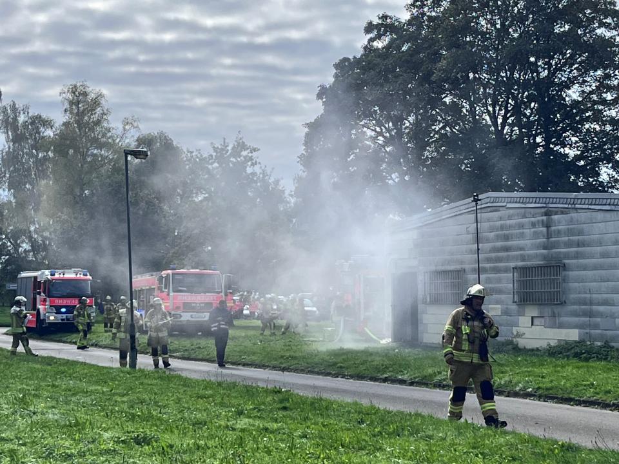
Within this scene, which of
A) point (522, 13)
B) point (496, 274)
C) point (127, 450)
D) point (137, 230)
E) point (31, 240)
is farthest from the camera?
point (31, 240)

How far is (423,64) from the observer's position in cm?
4319

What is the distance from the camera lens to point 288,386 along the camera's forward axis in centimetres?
1747

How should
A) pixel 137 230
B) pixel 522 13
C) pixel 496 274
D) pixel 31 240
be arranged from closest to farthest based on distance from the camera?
pixel 496 274 → pixel 522 13 → pixel 137 230 → pixel 31 240

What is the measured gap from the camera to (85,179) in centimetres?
6781

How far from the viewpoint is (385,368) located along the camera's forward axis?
2008 centimetres

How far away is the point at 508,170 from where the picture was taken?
129 ft

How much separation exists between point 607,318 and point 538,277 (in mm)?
2559

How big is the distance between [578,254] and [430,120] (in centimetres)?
2143

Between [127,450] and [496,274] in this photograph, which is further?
[496,274]

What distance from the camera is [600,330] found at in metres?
21.0

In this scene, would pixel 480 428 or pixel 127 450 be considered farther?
pixel 480 428

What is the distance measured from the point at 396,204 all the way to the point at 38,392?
3280 cm

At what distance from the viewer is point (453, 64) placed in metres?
40.4

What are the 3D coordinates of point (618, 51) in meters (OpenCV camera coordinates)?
(13.74, -8.01, 39.88)

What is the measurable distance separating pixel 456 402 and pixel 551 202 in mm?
12430

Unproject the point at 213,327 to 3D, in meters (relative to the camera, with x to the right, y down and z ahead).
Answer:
(-2.50, 2.48, 23.25)

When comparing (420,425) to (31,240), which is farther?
(31,240)

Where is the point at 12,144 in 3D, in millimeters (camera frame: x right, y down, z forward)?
(-24117, -7096, 72875)

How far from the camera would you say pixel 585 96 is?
4075 centimetres

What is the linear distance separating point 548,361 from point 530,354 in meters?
2.34

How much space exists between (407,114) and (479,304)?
33072 millimetres

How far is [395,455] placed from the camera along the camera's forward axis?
867 centimetres
